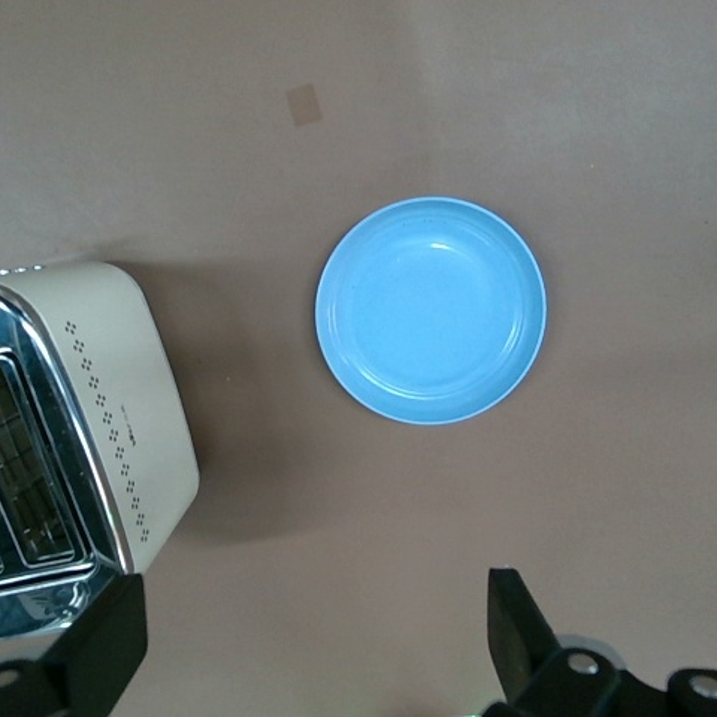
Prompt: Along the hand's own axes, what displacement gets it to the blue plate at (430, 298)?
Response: right 0.075 m, up 0.090 m and forward 0.357 m

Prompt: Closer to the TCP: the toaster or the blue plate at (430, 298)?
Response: the toaster

